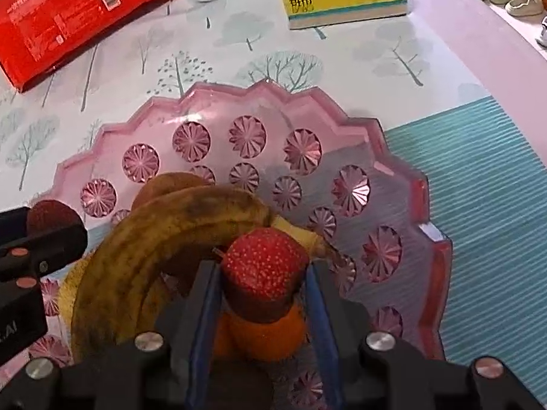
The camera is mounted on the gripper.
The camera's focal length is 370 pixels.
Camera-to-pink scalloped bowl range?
About 8.8 in
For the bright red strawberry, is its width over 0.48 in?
Yes
